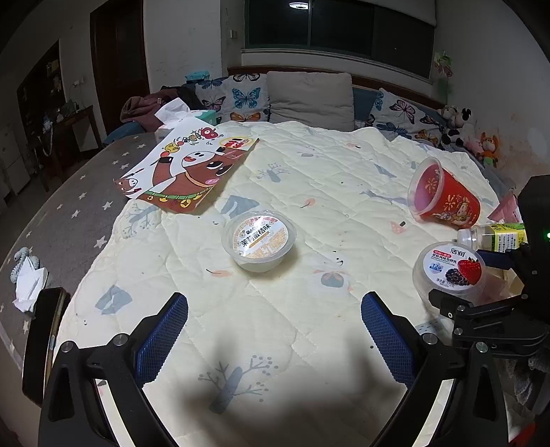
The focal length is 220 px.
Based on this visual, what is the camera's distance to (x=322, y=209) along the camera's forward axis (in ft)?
0.939

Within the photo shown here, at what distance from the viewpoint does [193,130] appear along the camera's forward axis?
16.50 inches

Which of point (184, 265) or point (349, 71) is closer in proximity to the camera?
point (184, 265)

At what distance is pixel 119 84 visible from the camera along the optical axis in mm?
1532

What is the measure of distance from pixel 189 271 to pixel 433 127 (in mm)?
1808

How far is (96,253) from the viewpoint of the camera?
22.3 cm

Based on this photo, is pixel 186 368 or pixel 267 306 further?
pixel 267 306

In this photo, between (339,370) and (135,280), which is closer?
(339,370)

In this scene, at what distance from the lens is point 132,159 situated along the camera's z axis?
43.9 centimetres

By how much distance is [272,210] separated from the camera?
11.14 inches

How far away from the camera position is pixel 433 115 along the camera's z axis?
1.242m

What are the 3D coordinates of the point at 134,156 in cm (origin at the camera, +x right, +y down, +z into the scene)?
(-35.8, -17.7, 45.1)

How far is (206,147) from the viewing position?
40.1 cm

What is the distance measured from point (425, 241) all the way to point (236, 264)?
0.803ft

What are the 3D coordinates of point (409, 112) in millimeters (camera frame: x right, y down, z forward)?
(979, -818, 1212)

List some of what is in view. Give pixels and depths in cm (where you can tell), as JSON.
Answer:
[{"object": "picture book", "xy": [188, 170], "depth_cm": 34.3}, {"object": "phone", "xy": [43, 332]}, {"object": "small jelly cup", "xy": [259, 240], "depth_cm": 20.8}]

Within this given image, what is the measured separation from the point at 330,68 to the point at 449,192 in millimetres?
2211

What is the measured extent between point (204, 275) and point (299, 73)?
1.576 meters
